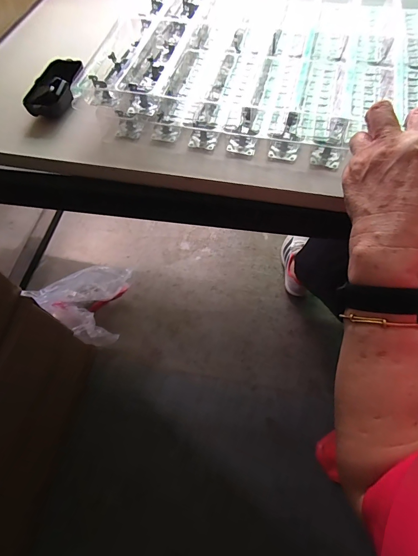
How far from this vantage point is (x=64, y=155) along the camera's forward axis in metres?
0.41

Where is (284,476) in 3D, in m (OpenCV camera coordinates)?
(0.202, 0.532, 0.846)

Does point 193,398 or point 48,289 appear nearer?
point 193,398

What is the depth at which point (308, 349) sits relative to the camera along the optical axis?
983 millimetres

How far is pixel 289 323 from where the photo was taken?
104.3 cm

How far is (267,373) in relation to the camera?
0.97 meters

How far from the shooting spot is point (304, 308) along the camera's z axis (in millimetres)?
1057

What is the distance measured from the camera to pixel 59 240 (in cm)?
116.8

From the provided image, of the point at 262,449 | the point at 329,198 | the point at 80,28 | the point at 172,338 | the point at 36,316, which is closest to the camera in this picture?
the point at 329,198

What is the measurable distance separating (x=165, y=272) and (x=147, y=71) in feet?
2.58

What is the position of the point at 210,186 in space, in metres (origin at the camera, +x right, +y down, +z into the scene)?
(0.002, -0.112, 0.386)

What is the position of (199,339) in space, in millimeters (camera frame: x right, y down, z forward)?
(-30, 201, 1025)

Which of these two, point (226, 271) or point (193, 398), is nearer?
point (193, 398)

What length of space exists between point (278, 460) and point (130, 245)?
82.1 cm

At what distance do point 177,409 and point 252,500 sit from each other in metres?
0.30

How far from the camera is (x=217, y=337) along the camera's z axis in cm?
102.5

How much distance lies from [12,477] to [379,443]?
2.504 ft

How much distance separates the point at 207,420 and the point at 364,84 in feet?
2.81

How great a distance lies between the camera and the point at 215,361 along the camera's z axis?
1000 millimetres

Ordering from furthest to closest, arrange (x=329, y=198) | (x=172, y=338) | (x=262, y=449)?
(x=172, y=338) > (x=262, y=449) > (x=329, y=198)

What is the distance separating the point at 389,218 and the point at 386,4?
0.43 meters

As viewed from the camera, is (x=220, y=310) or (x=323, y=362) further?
(x=220, y=310)

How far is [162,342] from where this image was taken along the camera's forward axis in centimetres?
102.2
